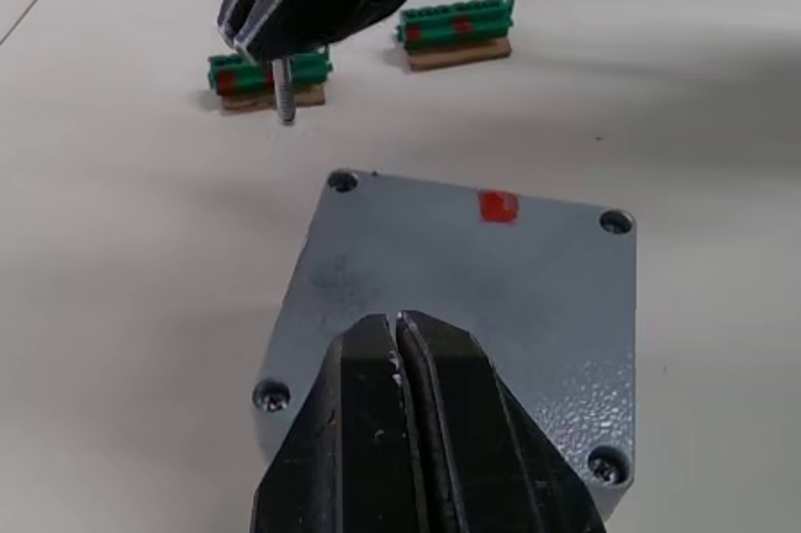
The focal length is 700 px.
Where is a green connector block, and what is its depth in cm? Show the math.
Location: (480, 18)
Edge pixels: (396, 32), (512, 14)
Apparent span = √((512 - 396)² + (32 - 14)²) = 117 px
Physical span ≈ 4.9 cm
Depth = focal length × physical span / apparent span = 700 × 4.9 / 117 = 29.3 cm
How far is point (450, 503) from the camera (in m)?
0.060
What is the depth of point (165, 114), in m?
0.287
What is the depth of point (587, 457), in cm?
12.7
